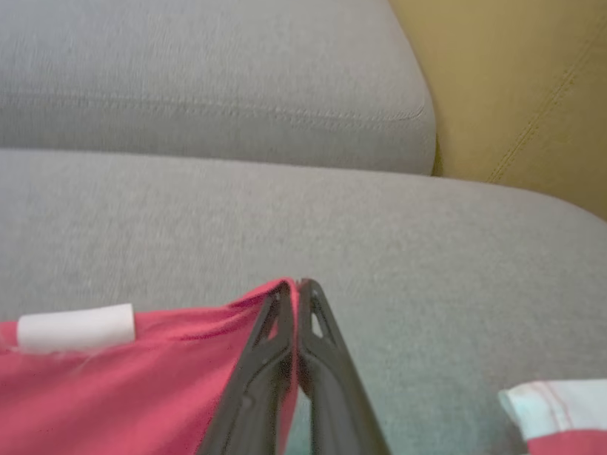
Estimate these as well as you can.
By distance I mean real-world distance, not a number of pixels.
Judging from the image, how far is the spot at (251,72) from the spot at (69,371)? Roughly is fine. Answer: Measured in 3D, the distance from the spot at (251,72) to the spot at (69,371) is 297 millimeters.
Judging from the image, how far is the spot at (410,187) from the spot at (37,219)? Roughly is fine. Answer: Measured in 3D, the distance from the spot at (410,187) to the spot at (37,219) is 226 millimeters.
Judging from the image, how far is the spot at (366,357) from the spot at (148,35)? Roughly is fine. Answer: Measured in 3D, the distance from the spot at (366,357) to the spot at (148,35) is 346 millimeters.
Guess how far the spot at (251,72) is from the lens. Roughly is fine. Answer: The range from the camera to the spot at (251,72) is 344 millimeters.
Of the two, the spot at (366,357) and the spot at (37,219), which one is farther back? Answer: In this photo, of the spot at (366,357) and the spot at (37,219), the more distant one is the spot at (37,219).
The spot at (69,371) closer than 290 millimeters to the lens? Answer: Yes.
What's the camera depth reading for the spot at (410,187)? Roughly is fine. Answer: The camera's distance to the spot at (410,187) comes out to 262 millimeters.
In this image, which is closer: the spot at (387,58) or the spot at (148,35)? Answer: Of the spot at (148,35) and the spot at (387,58), the one nearer the lens is the spot at (148,35).
